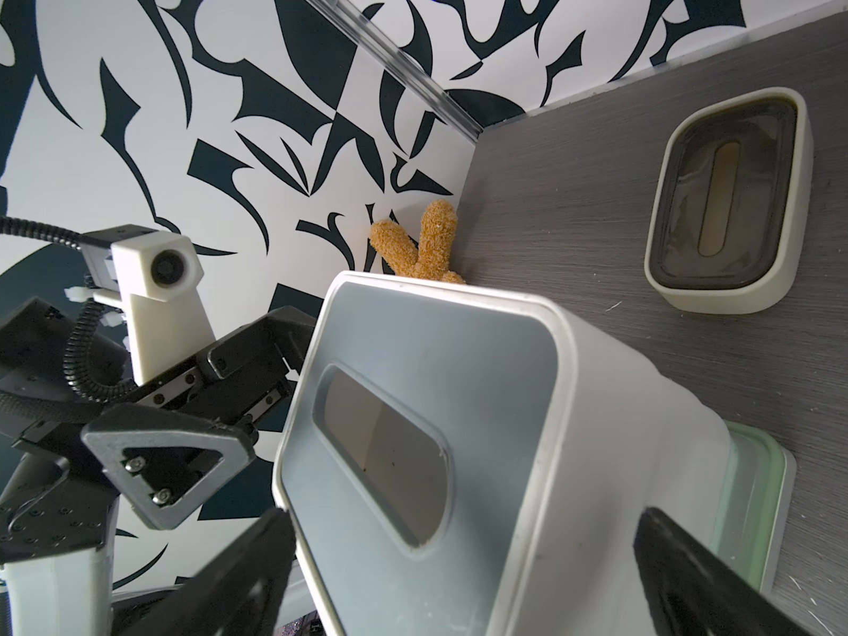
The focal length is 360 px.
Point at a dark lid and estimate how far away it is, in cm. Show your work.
Location: (723, 197)
Opposite edges: (708, 289), (737, 106)
Span in the image = sqrt((737 - 708)^2 + (289 - 106)^2) = 185 px
Real span: about 18.1 cm
Depth = focal length * real span / span in the image = 360 * 18.1 / 185 = 35.2 cm
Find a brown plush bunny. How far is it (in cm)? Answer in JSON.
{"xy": [422, 261], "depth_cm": 70.1}
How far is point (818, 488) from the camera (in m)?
0.302
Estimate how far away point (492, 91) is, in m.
0.722
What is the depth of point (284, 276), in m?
0.668
